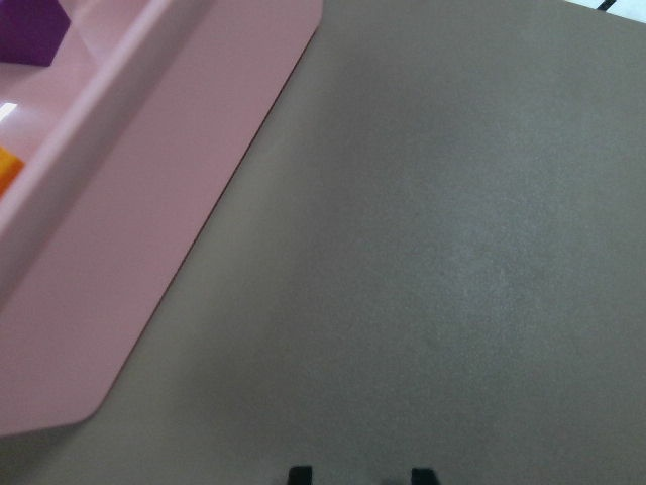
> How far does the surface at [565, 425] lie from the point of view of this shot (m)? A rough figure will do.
0.17m
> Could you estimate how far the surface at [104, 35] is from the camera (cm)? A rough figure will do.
24cm
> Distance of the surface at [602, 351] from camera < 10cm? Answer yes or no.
no
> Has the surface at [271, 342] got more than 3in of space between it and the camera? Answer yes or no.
yes
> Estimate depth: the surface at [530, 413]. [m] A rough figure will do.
0.17m
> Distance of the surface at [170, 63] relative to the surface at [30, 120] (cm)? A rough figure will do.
14cm
